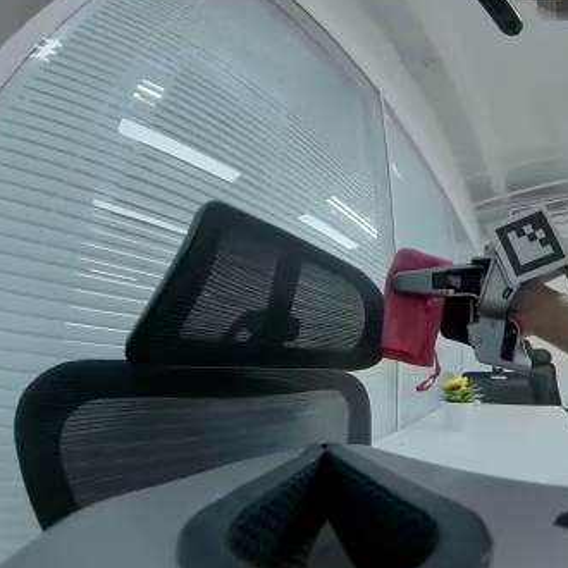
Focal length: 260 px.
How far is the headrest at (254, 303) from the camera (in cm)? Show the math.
Actual size: about 16.9 cm
Opposite edges: (253, 366), (257, 220)
Apparent size = sqrt((257 - 253)^2 + (366 - 220)^2) = 146 px
Distance = focal length * actual size / apparent size = 260 * 16.9 / 146 = 30.1 cm
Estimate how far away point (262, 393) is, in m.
0.352
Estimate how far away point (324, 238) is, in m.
0.665
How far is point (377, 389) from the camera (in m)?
0.756
